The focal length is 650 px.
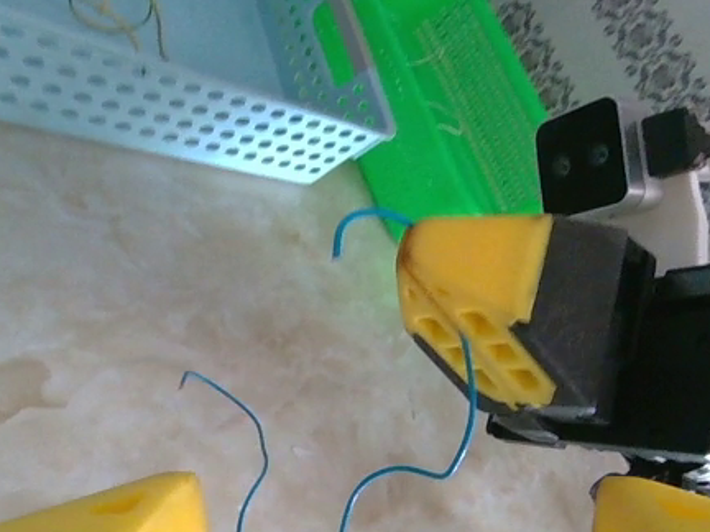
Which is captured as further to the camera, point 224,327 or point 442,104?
point 442,104

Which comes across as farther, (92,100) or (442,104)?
(442,104)

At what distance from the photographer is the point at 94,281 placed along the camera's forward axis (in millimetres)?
339

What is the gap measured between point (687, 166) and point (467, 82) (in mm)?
525

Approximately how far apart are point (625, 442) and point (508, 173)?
537 millimetres

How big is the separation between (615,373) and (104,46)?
0.854 ft

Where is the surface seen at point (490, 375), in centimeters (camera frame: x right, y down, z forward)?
(4.1, 3.3, 19.4)

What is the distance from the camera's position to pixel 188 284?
38.0 cm

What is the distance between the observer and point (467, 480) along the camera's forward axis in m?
0.48

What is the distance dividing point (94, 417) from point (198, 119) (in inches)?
6.83

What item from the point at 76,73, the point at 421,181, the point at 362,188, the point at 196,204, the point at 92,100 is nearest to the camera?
the point at 76,73

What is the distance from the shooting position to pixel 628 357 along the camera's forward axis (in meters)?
0.20

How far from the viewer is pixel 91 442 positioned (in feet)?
0.99

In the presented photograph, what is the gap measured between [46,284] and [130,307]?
43 millimetres

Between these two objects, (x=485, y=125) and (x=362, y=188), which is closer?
(x=362, y=188)

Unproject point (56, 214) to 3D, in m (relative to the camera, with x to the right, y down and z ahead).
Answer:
(-0.153, -0.027, 0.341)

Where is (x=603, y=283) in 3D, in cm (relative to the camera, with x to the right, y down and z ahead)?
(7.3, 0.5, 18.4)

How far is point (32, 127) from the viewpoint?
34.9 cm

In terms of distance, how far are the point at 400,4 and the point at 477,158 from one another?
0.20 m

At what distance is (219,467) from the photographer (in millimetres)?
340

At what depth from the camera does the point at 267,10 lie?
1.795 feet

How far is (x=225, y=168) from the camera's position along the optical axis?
44.1 cm

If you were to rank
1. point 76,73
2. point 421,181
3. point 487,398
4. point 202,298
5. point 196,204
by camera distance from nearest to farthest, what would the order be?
point 487,398 < point 76,73 < point 202,298 < point 196,204 < point 421,181
